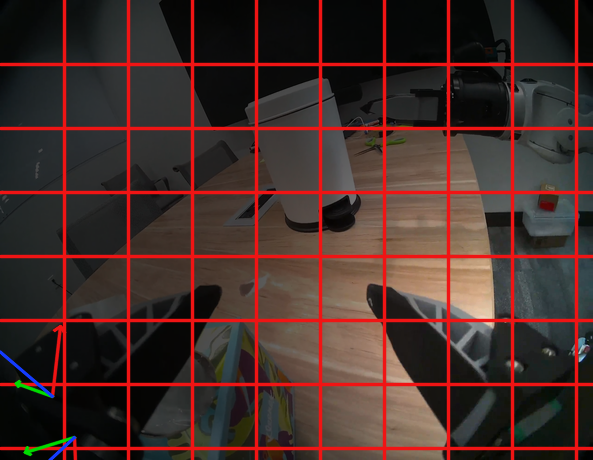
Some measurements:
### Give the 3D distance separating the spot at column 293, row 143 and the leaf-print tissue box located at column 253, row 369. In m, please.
0.33

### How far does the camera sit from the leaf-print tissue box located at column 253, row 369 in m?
0.16

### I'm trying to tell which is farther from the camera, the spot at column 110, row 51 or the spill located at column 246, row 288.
spot at column 110, row 51

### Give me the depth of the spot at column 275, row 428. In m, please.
0.16

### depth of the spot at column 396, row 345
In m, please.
0.08

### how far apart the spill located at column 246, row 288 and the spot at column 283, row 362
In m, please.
0.16

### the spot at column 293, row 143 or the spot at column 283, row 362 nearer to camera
spot at column 283, row 362

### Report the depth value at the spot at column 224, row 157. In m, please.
1.42

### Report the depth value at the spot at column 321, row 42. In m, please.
0.96

